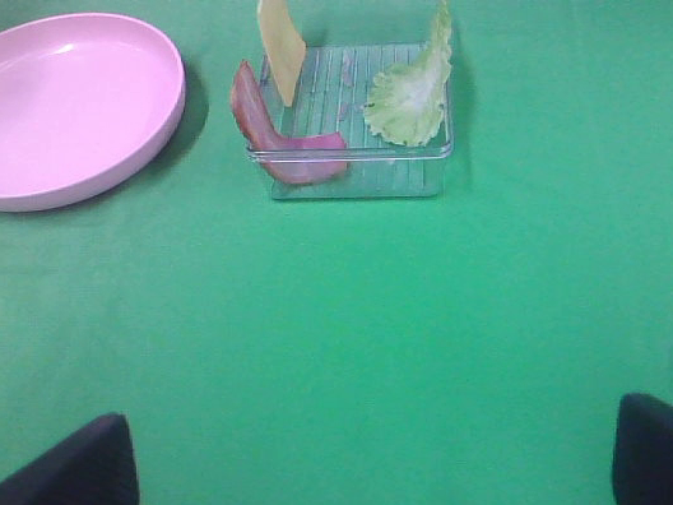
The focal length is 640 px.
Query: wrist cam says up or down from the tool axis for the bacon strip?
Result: Up.
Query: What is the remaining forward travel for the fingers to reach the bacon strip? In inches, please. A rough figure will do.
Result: 12 inches.
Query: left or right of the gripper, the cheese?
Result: Left.
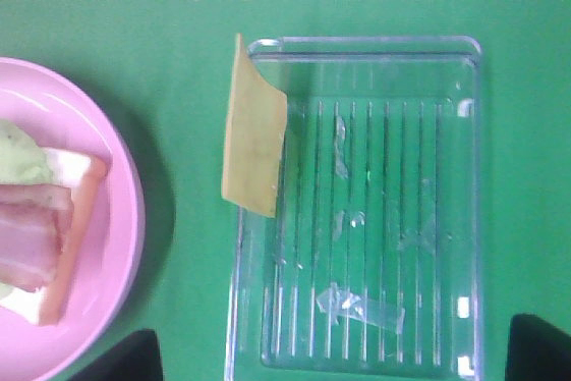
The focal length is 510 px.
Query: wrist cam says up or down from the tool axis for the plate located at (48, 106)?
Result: Up.
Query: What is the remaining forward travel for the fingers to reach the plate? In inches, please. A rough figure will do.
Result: 10 inches.
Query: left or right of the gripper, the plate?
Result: Left.
